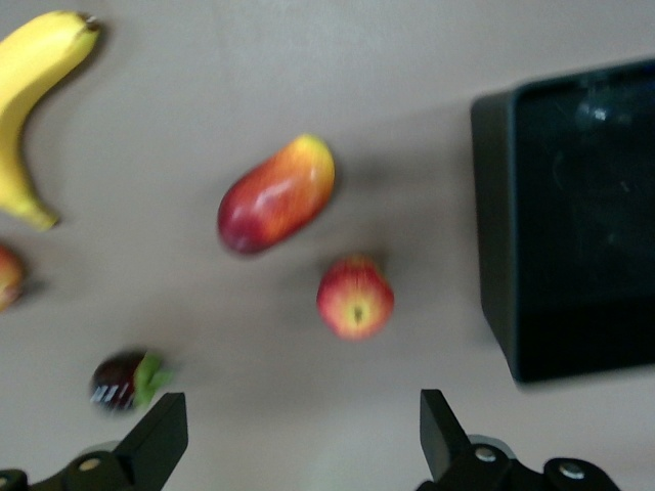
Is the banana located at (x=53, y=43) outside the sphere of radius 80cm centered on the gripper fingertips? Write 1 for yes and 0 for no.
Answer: 0
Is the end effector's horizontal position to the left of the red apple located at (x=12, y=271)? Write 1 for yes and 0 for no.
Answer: 0
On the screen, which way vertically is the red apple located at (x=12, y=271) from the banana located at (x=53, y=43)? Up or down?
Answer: down
